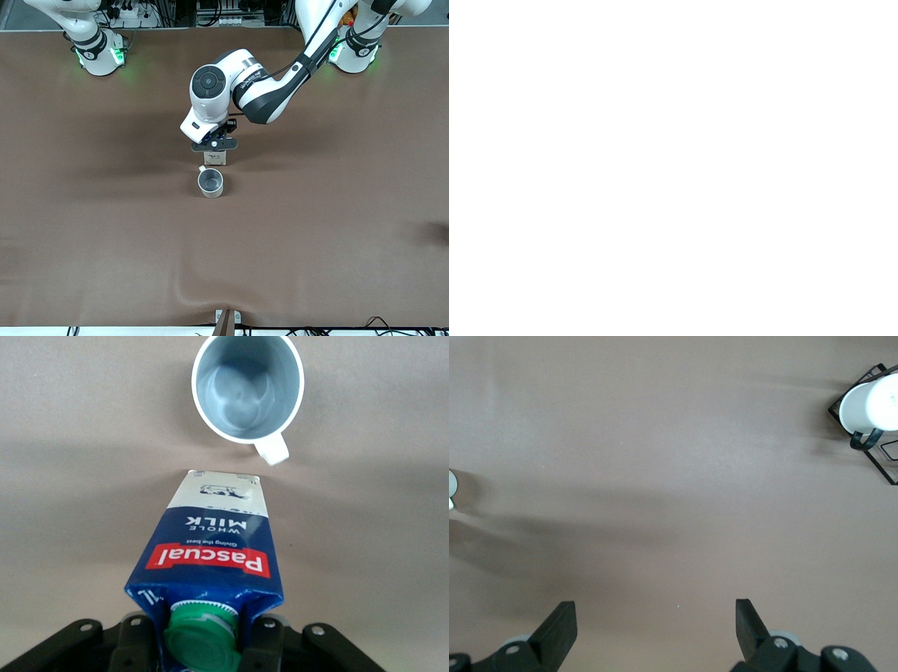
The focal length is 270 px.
Camera distance of the spot at (862, 349), in centimeters?
Answer:
54.8 cm
What's the camera's distance to the spot at (692, 644), in centimeters?
Answer:
65.3 cm
i need the depth for the spot at (456, 460)
(Unit: centimeters)
Answer:
60.7 cm
How far away from the viewer does the white cup seen at (873, 402) sit, in centimeters?
Answer:
42.2 cm
What's the length of the vector from the white cup seen at (873, 402) to the spot at (692, 644), in centimeters?
Answer:
61.3 cm
Where along the depth axis is the spot at (668, 454), counting from the camera, in centimeters?
Answer:
59.1 cm
how far the spot at (843, 538) from the spot at (697, 653)
(Unit: centimeters)
Answer:
43.5 cm
